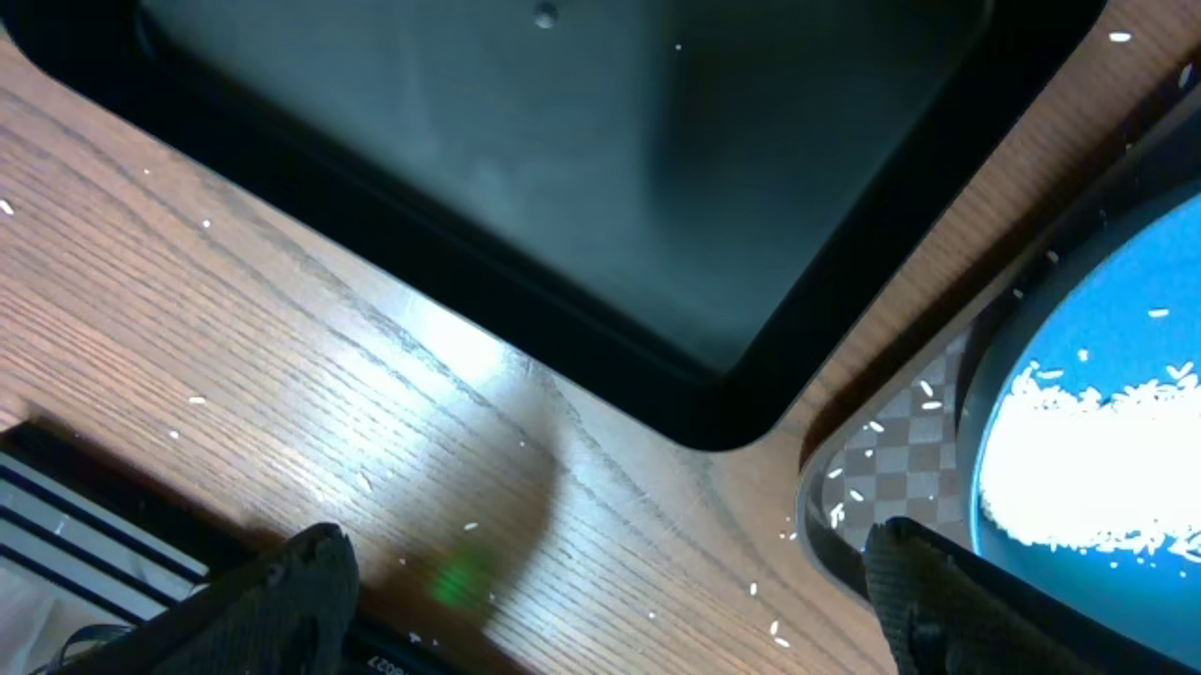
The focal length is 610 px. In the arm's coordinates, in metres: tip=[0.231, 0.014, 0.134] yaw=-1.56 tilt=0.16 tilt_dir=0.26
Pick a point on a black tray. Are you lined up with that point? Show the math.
Black tray: at (652, 177)
Where the gripper would land: (618, 315)
Error right in the picture ≈ 0.012 m
Error up in the picture ≈ 0.052 m
Picture right, in the arm's axes = (cos(yaw), sin(yaw)) = (cos(-1.56), sin(-1.56)) = (0.011, -1.000)
Picture up, in the arm's axes = (-sin(yaw), cos(yaw)) = (1.000, 0.011)
Move = error right × picture right + error up × picture up = 0.012 × (0.011, -1.000) + 0.052 × (1.000, 0.011) = (0.052, -0.011) m
New position = tip + move = (0.231, 0.014) + (0.052, -0.011) = (0.283, 0.003) m
Length of the move = √(0.052² + (-0.011)²) = 0.053 m
Lined up (within 0.02 m)? 0.053 ≥ 0.02, so no
